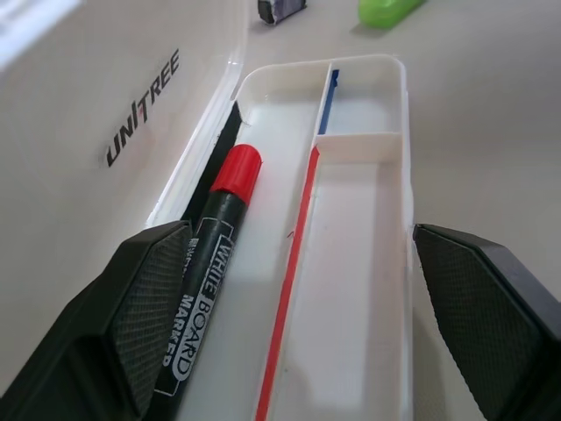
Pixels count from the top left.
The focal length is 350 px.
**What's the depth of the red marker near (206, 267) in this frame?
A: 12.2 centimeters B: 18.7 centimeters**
A

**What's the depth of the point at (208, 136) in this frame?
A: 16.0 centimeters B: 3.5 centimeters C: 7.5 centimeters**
A

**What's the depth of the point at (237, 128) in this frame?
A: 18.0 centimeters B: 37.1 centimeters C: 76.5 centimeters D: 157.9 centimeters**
A

